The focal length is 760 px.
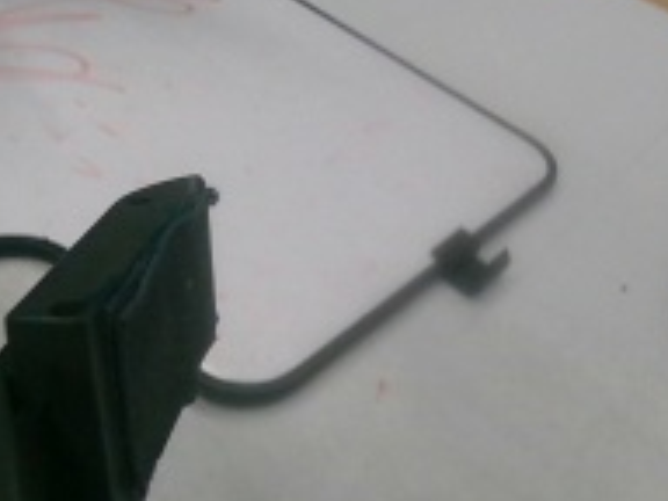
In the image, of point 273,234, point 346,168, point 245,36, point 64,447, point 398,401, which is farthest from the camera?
point 245,36

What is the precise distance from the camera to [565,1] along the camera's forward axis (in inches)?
15.02

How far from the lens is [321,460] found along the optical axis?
17.4cm

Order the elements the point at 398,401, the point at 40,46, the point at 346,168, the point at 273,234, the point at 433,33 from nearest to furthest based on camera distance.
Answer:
the point at 398,401, the point at 273,234, the point at 346,168, the point at 40,46, the point at 433,33

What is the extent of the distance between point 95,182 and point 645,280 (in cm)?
17.0

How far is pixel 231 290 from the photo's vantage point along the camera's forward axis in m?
0.199

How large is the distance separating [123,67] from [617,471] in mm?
201

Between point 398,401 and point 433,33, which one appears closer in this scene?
point 398,401

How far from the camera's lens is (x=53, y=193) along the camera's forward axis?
0.705 ft

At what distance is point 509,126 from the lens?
0.913 ft

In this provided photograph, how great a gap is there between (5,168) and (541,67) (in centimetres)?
22.0

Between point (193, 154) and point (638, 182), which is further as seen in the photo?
point (638, 182)

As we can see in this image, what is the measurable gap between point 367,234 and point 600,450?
0.283 feet

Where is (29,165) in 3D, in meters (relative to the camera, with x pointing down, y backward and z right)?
(-0.025, -0.221, -0.087)

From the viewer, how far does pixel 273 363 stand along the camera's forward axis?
185mm

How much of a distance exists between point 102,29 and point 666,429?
0.231m

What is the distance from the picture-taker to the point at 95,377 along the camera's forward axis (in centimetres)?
7.0

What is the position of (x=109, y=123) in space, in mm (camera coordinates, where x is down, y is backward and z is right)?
(-40, -240, -70)

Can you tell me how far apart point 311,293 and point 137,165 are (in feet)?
0.227

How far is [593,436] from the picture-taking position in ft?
0.622

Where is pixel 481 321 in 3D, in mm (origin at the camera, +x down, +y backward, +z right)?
(20, -211, 42)

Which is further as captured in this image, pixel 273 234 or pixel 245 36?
pixel 245 36

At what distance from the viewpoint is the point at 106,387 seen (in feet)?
0.235
